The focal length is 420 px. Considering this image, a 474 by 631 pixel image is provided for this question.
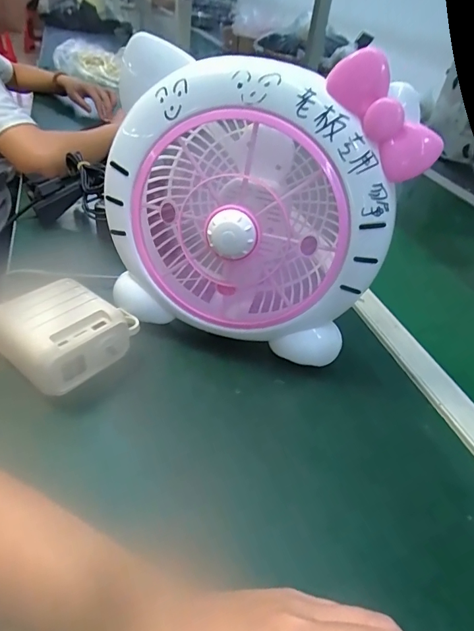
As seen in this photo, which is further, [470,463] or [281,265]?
[281,265]

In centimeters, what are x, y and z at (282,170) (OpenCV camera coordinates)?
(4.6, -14.7, 42.1)

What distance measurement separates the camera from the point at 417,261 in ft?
4.342

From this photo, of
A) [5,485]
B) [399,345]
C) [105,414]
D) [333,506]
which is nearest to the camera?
[5,485]

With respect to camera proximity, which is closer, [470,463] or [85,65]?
[470,463]

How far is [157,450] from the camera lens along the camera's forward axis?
0.348 metres

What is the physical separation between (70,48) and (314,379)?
51.34 inches

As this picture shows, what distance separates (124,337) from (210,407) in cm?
10.1

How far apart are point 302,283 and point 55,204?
362 mm

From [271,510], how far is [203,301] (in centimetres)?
21.7

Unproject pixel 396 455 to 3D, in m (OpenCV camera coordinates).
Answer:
(0.137, 0.121, 0.358)

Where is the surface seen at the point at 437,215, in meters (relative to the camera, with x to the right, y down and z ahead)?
(0.577, -0.289, 1.194)

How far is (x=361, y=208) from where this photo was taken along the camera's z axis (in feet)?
1.073

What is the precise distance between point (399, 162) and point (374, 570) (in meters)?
0.298

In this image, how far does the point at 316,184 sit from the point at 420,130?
14.0 cm

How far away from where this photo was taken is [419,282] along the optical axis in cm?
131.7

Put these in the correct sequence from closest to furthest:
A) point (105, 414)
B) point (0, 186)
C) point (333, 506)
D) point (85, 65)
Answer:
point (333, 506)
point (105, 414)
point (0, 186)
point (85, 65)

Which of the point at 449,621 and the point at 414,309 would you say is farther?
the point at 414,309

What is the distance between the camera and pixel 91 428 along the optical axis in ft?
1.165

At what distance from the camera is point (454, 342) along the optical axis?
3.949 feet

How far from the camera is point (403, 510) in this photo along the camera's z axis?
1.052 ft

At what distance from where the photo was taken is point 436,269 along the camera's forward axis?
1.274m

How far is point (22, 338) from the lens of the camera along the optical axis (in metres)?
0.333
